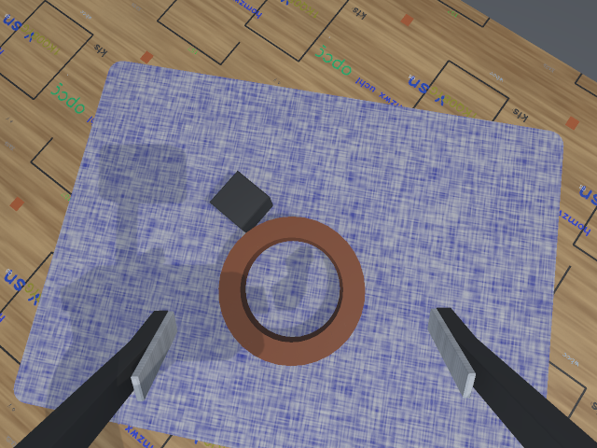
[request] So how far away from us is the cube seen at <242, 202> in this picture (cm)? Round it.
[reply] Approx. 25cm
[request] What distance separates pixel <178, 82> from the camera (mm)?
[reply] Approx. 305mm
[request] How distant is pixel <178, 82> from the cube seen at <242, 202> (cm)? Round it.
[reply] Approx. 14cm
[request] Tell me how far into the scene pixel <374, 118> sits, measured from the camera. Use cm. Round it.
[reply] Approx. 30cm
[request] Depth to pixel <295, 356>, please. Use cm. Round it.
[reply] Approx. 24cm
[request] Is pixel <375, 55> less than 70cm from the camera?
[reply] Yes
